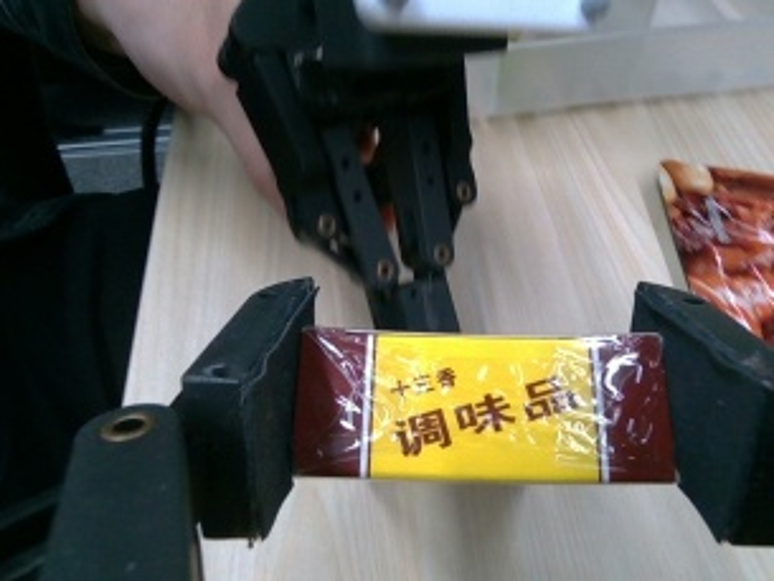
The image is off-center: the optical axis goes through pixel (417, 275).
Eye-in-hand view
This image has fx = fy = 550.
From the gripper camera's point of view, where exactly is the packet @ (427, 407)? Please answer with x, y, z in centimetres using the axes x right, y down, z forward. (0.1, 2.0, 8.4)
